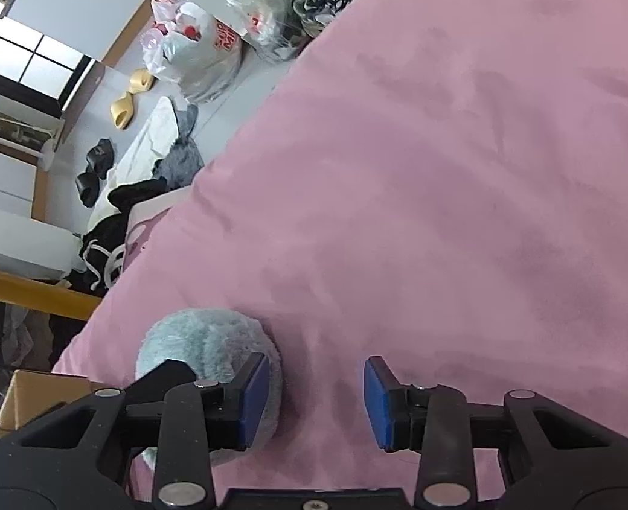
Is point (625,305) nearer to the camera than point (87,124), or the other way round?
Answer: Point (625,305).
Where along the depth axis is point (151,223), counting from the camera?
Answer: 1100 mm.
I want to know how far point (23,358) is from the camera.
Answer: 1270 mm.
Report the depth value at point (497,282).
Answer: 166 mm.
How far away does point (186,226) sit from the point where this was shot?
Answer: 330 mm.
